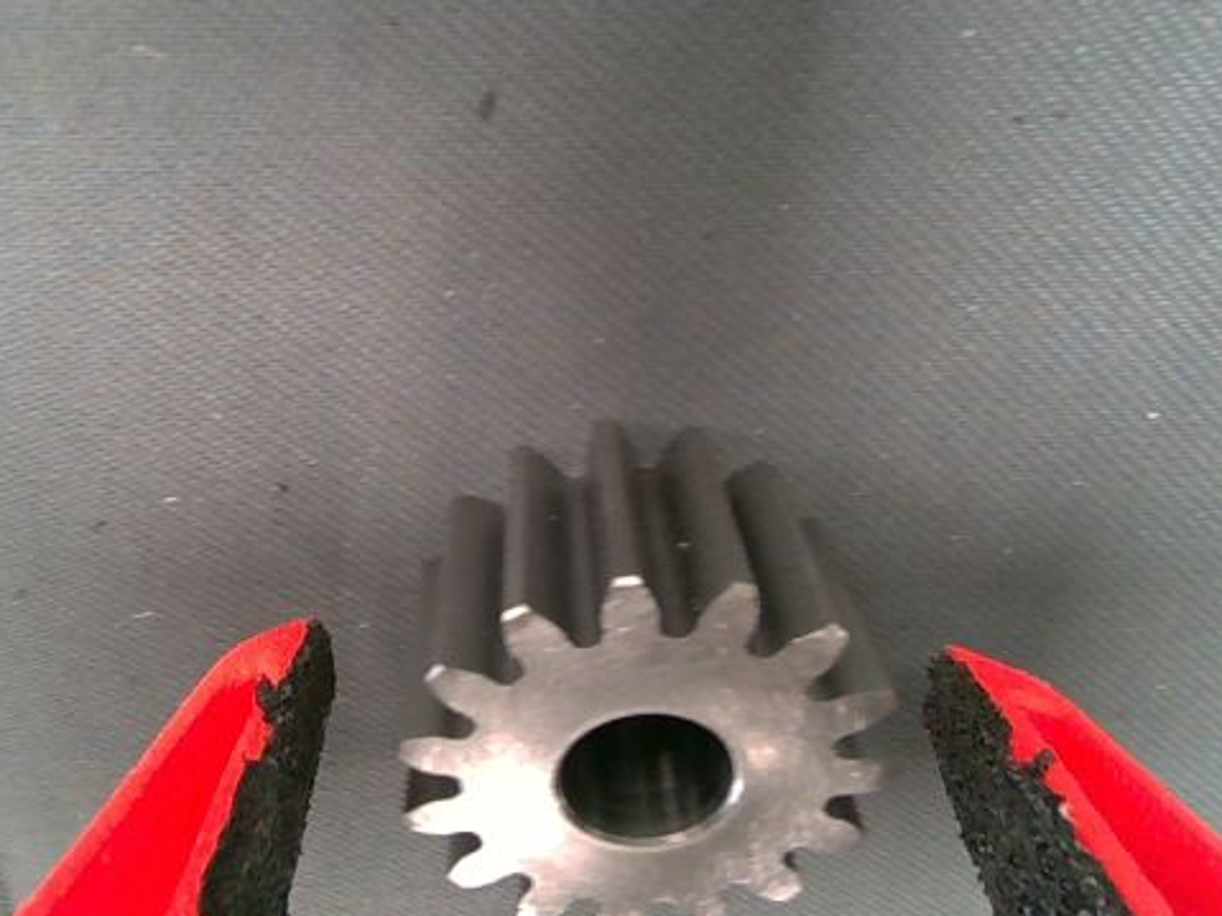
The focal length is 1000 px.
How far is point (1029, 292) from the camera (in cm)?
8.6
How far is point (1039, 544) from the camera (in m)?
0.099
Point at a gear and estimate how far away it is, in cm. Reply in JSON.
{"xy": [651, 756], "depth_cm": 8.9}
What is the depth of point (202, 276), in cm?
8.4
